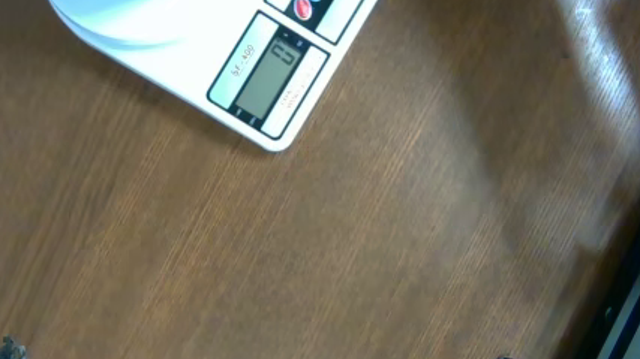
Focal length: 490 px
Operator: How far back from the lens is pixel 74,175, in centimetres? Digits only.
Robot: 31.8
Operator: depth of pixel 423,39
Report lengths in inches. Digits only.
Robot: 13.6
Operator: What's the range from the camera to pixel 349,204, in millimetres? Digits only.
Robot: 328
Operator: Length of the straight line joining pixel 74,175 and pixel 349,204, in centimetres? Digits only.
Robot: 19.0
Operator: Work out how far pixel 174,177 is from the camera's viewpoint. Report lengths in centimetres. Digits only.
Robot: 32.3
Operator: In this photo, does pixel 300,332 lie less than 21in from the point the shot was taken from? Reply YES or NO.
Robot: YES
